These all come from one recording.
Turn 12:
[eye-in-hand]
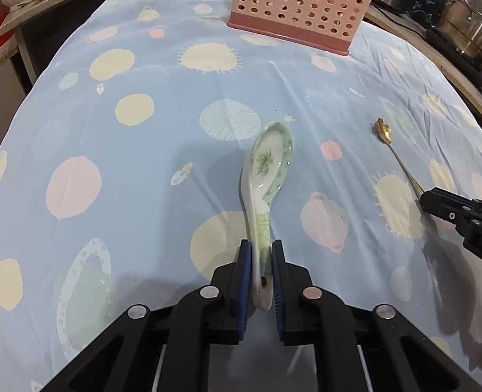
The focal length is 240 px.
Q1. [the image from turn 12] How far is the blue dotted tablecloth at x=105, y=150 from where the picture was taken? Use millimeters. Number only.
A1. 151

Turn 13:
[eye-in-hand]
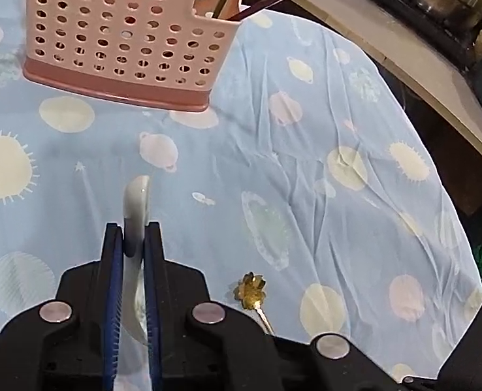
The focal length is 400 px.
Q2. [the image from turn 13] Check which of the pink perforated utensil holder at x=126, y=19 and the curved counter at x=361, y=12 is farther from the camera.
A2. curved counter

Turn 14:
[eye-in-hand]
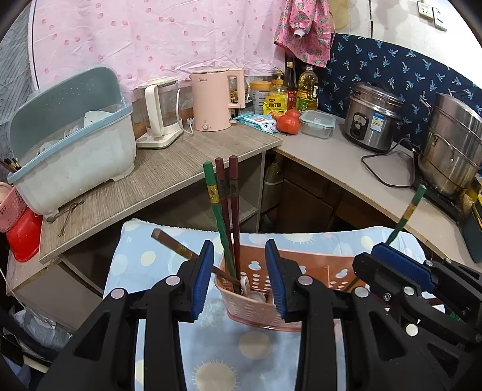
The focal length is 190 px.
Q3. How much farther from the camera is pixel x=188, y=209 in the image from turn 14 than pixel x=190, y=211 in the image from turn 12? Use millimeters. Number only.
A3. 702

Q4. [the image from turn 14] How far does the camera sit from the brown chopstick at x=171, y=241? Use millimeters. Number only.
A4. 117

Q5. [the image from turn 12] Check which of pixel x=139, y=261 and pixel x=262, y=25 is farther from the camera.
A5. pixel x=262, y=25

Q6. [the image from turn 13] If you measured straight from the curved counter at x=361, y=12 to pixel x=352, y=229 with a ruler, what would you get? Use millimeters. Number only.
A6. 472

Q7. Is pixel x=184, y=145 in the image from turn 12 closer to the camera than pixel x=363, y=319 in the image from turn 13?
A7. yes

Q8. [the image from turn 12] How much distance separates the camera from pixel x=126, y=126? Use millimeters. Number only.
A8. 163

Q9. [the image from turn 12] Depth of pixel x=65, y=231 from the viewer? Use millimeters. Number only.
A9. 117

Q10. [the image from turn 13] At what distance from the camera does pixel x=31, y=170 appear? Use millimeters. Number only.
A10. 278

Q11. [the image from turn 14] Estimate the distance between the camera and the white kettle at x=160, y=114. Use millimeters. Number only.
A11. 521

